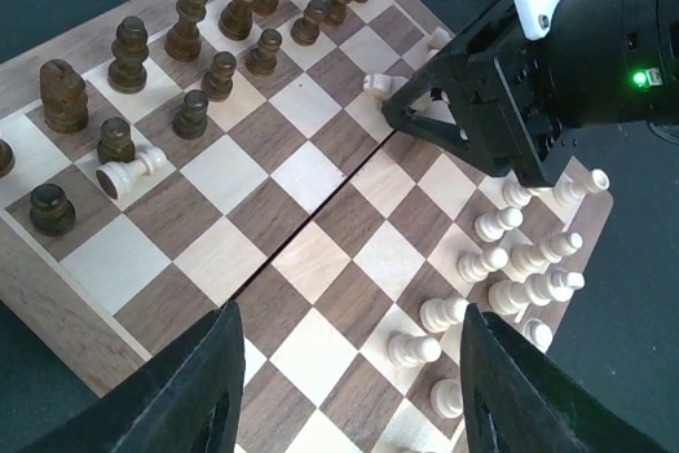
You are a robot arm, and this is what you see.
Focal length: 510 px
Is the pointing axis of your fingers within 5 centimeters of the board seen at (327, 404)? Answer yes or no. -> no
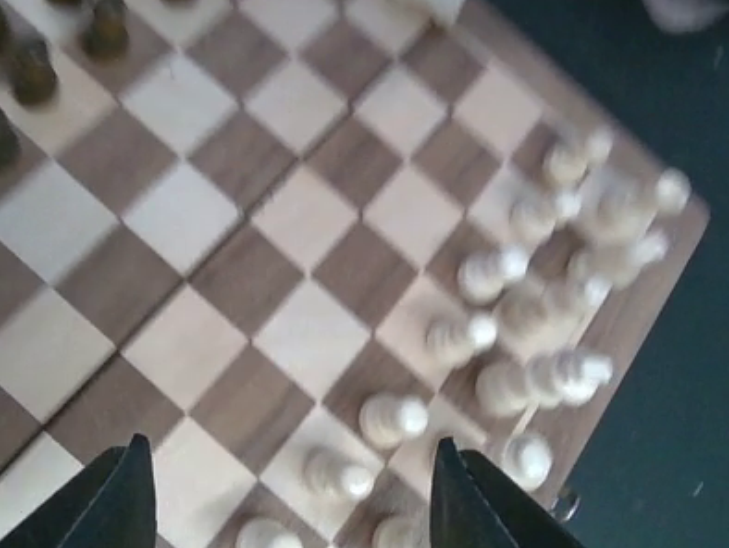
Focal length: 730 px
Is the pointing axis of your fingers within 2 centimeters of the board seen at (211, 258)? Answer yes or no. -> no
